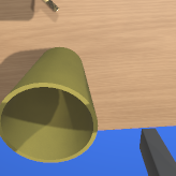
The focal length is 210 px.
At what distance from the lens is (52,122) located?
193 millimetres

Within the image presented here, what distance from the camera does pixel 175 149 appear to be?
131.2 cm

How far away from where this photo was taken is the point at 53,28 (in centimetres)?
20.6

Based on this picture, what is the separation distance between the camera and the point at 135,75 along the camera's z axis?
23.4 centimetres

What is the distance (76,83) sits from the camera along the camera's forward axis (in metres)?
0.147

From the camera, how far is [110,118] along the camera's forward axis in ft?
0.865

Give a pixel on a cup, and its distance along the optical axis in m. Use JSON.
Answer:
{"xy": [49, 111], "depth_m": 0.203}
